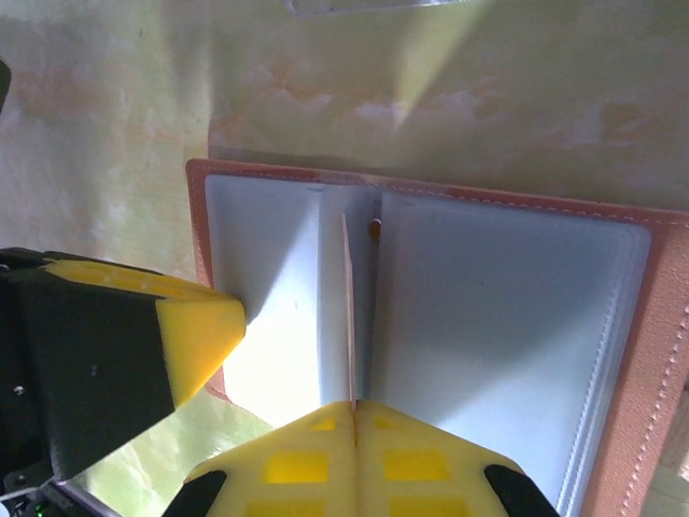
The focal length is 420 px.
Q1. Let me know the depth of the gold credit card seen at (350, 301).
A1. 5.0 inches

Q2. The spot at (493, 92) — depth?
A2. 4.1 inches

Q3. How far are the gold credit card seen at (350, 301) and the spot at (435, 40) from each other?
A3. 3.0 inches

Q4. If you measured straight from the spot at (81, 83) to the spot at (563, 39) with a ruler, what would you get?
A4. 7.9 inches

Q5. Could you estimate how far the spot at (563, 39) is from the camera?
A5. 3.7 inches

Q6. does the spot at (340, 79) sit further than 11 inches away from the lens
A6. no

